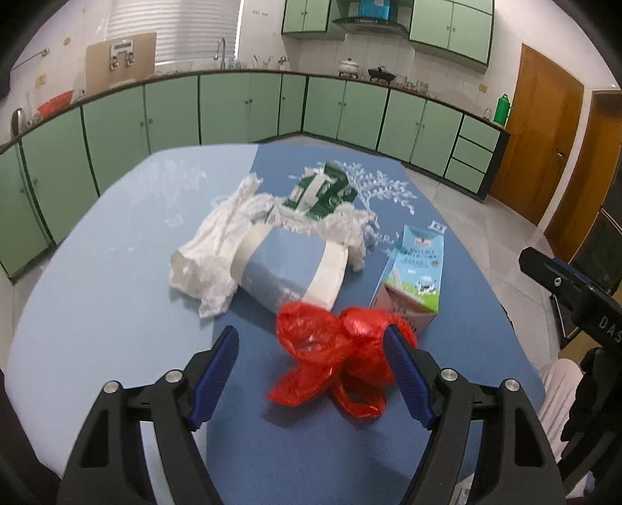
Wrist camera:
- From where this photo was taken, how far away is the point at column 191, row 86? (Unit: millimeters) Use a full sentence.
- The point at column 191, row 86 sits 1144 mm from the camera.
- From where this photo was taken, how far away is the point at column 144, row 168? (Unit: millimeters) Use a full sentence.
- The point at column 144, row 168 sits 356 mm from the camera.
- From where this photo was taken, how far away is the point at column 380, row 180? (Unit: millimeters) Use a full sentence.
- The point at column 380, row 180 sits 391 mm from the camera.
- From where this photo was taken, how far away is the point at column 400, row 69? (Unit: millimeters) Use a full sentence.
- The point at column 400, row 69 sits 1822 mm from the camera.
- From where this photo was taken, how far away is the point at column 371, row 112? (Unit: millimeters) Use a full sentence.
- The point at column 371, row 112 sits 1916 mm from the camera.
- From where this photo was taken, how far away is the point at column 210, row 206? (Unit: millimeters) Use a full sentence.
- The point at column 210, row 206 sits 274 mm from the camera.
